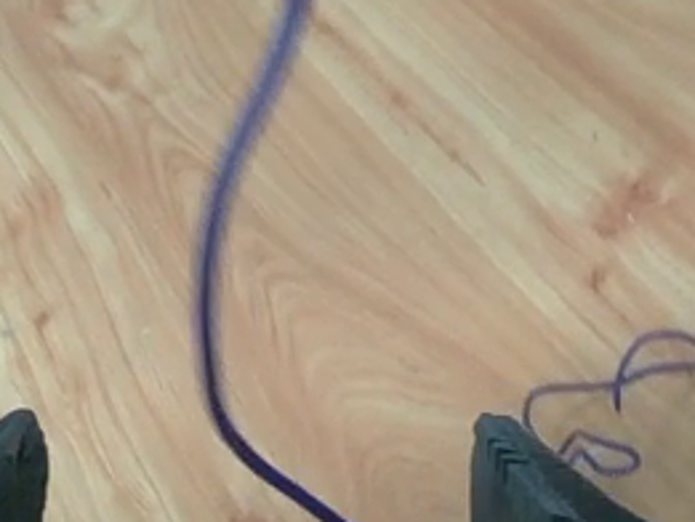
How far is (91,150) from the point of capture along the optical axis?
1.585ft

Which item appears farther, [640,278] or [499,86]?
[499,86]

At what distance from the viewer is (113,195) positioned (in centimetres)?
46.6

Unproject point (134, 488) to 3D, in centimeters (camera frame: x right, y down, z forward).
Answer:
(-7.3, 7.8, 38.8)

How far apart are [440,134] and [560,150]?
0.153ft

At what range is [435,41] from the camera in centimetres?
46.5

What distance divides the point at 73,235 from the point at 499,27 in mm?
190

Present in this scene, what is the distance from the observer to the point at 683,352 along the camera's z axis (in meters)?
0.364

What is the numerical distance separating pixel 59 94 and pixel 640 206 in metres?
0.260

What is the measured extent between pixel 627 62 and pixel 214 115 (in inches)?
6.52

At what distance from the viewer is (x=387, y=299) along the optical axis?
40.4cm

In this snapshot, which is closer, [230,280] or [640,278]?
[640,278]

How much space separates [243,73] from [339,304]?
0.128m

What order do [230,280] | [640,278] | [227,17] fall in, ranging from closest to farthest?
[640,278]
[230,280]
[227,17]

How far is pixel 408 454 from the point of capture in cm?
37.0

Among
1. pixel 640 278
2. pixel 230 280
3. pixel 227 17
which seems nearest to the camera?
pixel 640 278

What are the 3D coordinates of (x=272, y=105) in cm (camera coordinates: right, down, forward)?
(-3.1, -6.3, 46.9)

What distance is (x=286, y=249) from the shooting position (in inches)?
16.81

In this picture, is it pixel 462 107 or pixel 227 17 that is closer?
pixel 462 107

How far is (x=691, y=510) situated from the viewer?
0.336m

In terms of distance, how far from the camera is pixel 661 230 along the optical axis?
39.0 cm

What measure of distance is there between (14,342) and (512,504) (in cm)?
35.5

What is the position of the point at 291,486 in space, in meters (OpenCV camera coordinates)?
(-0.018, 0.074, 0.372)
